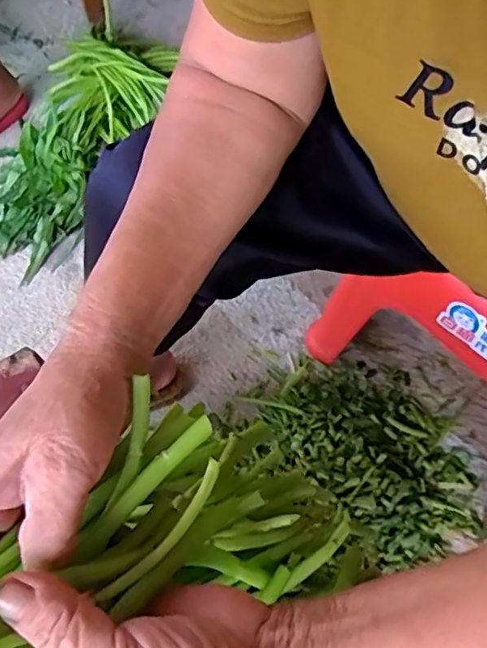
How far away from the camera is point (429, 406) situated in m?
0.787

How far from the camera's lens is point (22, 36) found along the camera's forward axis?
4.010 feet

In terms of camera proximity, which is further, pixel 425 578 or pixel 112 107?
pixel 112 107

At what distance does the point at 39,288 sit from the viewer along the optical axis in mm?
884

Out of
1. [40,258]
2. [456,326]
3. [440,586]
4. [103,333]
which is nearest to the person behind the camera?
[440,586]

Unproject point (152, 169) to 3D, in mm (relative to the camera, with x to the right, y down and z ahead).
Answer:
(-52, -89, 318)

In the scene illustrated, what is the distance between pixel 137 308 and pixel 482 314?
35.7 centimetres

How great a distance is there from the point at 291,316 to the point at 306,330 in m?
0.030

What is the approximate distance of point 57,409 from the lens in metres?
0.237

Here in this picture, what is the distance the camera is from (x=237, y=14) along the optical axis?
0.946ft

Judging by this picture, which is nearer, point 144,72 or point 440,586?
point 440,586

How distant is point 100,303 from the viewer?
0.880ft

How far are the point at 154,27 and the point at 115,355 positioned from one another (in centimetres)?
122.2

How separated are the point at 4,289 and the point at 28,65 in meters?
0.602

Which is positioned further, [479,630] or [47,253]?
[47,253]

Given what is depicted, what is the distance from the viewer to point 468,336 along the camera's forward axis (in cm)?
54.1

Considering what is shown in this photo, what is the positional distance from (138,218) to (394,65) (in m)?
0.146

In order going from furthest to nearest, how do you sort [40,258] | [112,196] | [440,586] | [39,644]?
[40,258] → [112,196] → [440,586] → [39,644]

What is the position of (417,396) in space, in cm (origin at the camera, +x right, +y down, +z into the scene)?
(23.9, 9.9, 79.2)

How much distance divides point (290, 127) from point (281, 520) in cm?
23.7

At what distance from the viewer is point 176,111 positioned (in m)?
0.331

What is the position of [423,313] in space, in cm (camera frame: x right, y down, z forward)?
(18.2, -1.1, 57.9)

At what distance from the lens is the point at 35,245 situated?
91.6 cm
